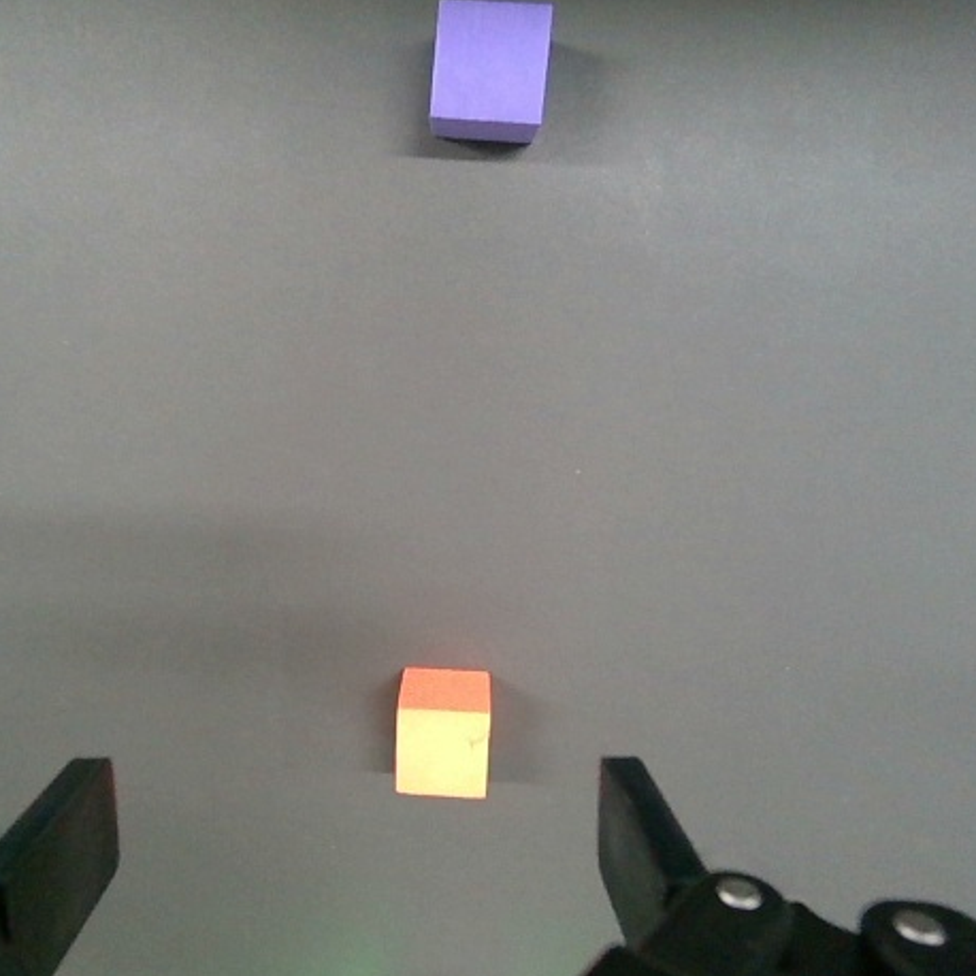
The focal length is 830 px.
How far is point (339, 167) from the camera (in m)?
0.515
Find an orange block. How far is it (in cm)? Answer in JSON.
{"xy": [444, 704], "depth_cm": 54.4}
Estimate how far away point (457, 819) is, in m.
0.616
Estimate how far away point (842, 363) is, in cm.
51.8
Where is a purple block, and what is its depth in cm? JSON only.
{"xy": [491, 54], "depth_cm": 44.4}
